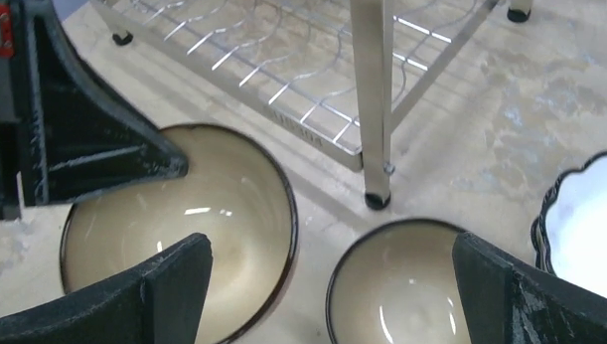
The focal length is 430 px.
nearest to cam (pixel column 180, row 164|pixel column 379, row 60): pixel column 379, row 60
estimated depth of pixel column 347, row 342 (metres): 0.277
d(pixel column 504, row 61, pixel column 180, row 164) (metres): 0.340
